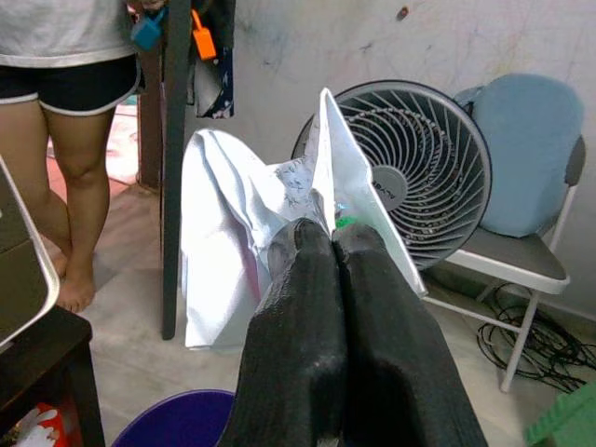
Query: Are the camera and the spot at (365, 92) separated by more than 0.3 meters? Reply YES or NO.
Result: YES
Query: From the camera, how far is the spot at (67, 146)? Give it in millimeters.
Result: 841
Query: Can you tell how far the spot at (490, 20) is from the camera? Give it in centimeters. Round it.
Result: 105
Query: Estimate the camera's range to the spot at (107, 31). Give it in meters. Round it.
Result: 0.73
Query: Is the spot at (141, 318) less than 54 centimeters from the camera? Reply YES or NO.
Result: NO
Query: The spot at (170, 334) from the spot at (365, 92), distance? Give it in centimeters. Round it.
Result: 81
